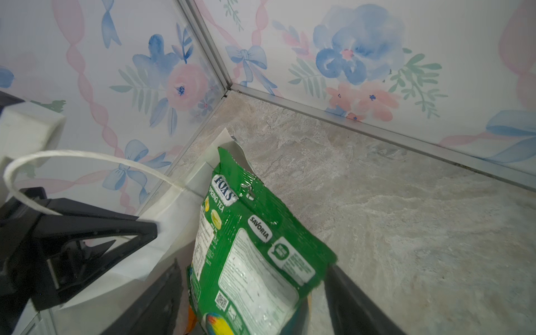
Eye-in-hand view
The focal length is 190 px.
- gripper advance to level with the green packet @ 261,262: 0.03 meters
